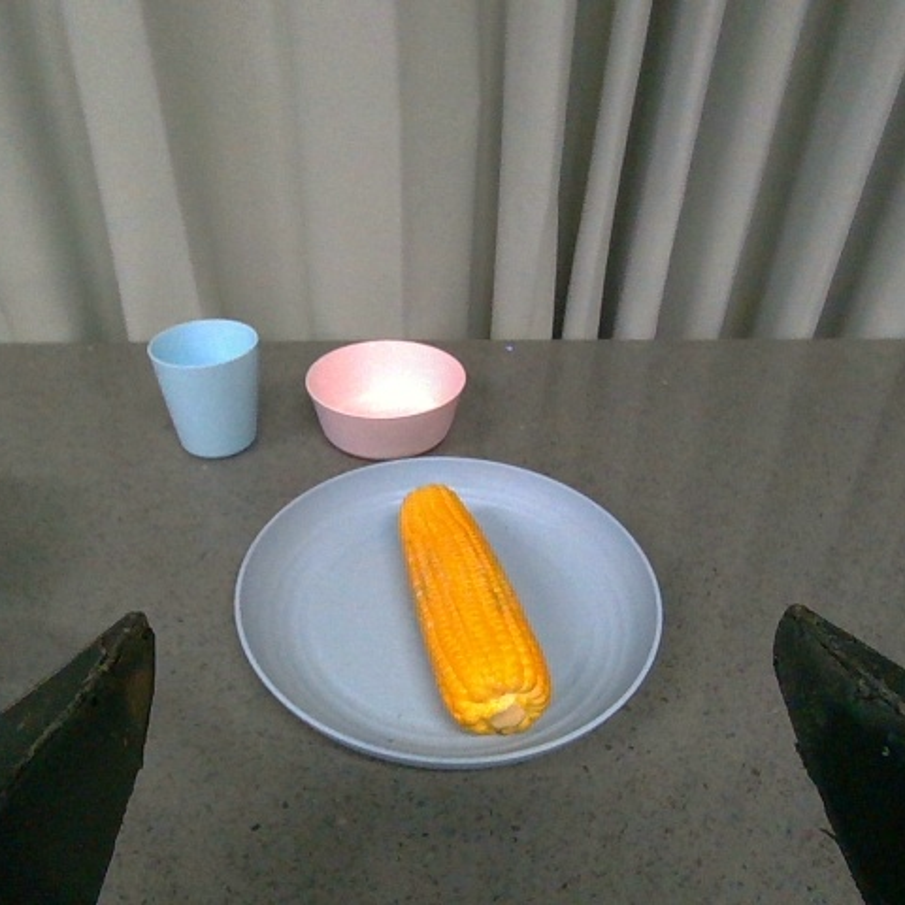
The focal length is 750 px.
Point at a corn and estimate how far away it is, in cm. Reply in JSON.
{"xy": [485, 655], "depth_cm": 33.2}
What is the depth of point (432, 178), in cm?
63.8
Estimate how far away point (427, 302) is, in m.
0.704
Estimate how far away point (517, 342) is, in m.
0.706
